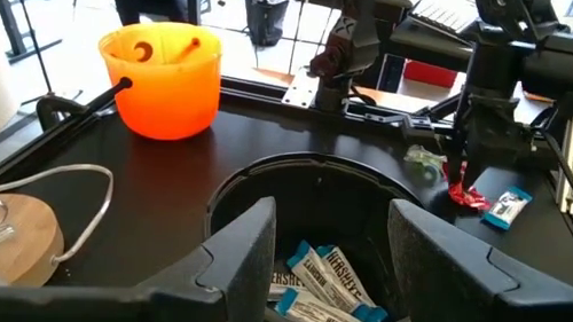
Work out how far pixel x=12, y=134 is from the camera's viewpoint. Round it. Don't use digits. one hundred ninety-three centimetres
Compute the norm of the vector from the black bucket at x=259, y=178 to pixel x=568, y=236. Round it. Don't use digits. forty-three centimetres
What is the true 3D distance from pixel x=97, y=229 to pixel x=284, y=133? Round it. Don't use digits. thirty-one centimetres
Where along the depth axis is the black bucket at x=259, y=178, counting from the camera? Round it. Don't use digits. thirty-three centimetres
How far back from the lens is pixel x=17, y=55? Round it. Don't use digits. two hundred sixty centimetres
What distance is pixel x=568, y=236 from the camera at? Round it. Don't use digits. forty-eight centimetres
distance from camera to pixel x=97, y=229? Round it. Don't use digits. forty-one centimetres
